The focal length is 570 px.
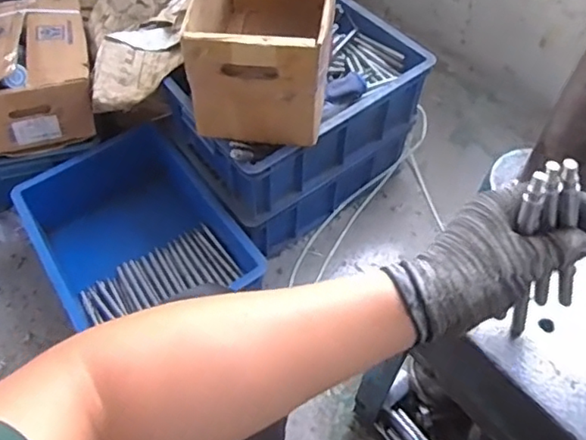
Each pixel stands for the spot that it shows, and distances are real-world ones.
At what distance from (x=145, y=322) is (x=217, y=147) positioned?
517 millimetres

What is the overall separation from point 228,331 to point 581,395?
31.4cm

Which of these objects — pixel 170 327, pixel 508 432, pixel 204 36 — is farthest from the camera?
pixel 204 36

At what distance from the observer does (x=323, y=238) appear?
1.11m

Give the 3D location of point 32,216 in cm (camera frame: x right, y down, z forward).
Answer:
(-46.3, -0.6, 98.0)

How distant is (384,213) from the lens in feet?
3.77

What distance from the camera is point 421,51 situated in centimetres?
97.6

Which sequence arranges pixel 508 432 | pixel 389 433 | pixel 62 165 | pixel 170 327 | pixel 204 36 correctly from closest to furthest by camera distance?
pixel 170 327 → pixel 508 432 → pixel 204 36 → pixel 389 433 → pixel 62 165

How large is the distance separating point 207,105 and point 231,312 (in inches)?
18.20

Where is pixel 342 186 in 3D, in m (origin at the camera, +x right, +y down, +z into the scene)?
(0.088, -0.067, 1.082)

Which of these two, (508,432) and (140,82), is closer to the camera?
(508,432)

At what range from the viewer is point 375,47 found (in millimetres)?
1036

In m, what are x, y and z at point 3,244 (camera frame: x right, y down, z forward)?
(-0.566, 0.046, 1.082)

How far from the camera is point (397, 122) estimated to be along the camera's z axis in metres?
1.04

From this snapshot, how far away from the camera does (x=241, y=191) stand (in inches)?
37.45

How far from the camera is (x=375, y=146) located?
1051 millimetres

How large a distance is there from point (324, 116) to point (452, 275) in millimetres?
515

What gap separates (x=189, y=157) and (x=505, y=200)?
2.350ft

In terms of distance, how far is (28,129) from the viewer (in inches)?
38.38

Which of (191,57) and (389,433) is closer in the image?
(191,57)

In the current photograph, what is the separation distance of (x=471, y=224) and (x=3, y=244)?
0.95 metres

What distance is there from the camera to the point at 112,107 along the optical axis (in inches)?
37.14
